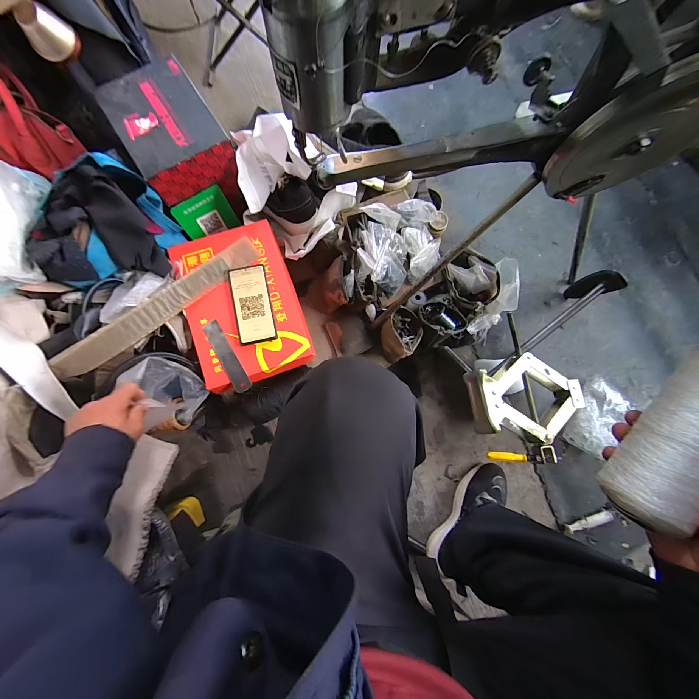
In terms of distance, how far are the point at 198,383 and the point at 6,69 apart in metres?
0.673

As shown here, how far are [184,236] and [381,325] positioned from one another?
463 millimetres

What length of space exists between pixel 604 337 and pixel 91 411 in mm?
970

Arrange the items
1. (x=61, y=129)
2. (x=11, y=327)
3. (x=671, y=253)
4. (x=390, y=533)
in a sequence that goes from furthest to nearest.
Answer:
(x=671, y=253) > (x=61, y=129) > (x=11, y=327) > (x=390, y=533)

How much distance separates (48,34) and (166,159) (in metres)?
0.232

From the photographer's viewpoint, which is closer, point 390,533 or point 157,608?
point 390,533

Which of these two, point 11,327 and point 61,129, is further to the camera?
point 61,129

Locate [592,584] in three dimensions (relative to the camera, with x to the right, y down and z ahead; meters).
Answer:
(0.277, 0.268, 0.346)

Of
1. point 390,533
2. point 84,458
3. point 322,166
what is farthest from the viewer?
point 84,458

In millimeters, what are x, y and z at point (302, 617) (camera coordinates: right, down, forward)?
(-37, 213, 241)

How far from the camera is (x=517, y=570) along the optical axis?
44.5 cm

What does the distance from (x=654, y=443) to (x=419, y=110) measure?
858 millimetres

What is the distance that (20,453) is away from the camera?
48.7cm

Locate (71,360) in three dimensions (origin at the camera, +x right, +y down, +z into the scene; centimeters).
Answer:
(-46.9, 1.8, 51.1)

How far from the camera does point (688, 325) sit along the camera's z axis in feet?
2.030

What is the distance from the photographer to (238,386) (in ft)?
1.920

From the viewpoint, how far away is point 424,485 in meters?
0.677

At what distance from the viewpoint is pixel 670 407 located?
260mm

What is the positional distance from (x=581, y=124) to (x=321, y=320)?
54.8 centimetres

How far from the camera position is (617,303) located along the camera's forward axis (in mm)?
689

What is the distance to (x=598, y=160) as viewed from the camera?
342 millimetres

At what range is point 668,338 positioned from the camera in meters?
0.646

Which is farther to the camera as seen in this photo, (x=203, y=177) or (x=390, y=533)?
(x=203, y=177)
